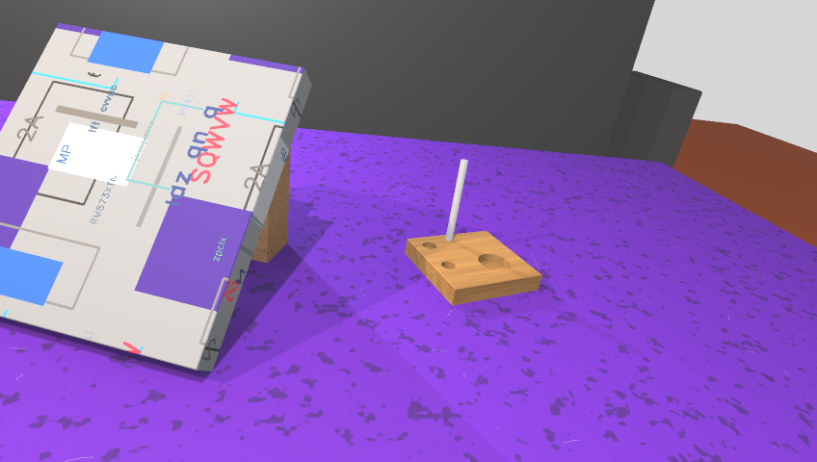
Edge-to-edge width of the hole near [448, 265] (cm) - 1.0 centimetres
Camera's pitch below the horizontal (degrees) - 26°
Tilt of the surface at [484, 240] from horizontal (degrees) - 0°
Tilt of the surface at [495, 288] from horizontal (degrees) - 89°
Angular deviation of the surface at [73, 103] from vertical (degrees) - 42°
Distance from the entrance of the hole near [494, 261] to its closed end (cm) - 0.7 centimetres
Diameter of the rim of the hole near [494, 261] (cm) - 2.4 centimetres
